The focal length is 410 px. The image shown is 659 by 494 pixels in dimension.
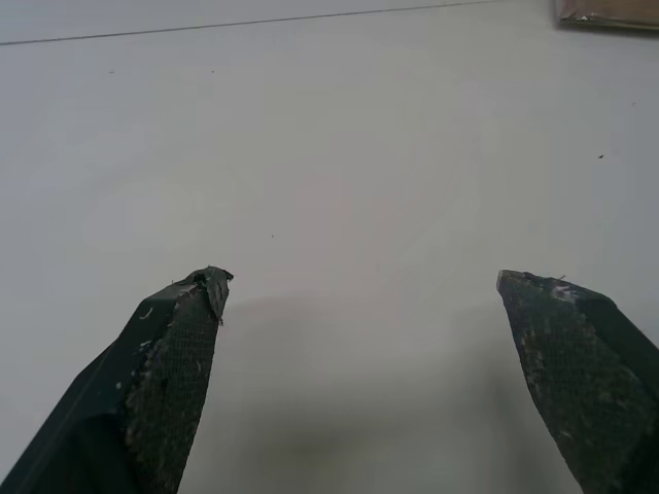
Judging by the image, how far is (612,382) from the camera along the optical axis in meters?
0.062

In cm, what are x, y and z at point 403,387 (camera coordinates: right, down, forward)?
(2.0, 3.6, 10.8)

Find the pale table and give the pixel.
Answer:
(330,133)

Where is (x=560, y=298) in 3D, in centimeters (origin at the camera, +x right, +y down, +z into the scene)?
(4.4, 0.9, 7.6)

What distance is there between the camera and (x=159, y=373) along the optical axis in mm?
66

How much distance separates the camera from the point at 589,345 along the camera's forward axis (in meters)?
0.068

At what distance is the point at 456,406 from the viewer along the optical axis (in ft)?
0.334

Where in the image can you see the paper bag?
(607,13)

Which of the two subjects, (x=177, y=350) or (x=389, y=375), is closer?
(x=177, y=350)

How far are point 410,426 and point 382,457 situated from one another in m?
0.010

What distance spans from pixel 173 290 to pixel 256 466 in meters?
0.044

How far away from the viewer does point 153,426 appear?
63 millimetres

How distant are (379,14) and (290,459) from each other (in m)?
0.261

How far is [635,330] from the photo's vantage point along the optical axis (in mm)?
65

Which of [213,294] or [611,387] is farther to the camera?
[213,294]

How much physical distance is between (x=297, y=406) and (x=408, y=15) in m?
0.251

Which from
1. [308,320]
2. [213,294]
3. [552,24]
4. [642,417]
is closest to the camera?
[642,417]

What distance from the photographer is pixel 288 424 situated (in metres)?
0.100

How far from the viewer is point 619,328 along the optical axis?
6.6 centimetres
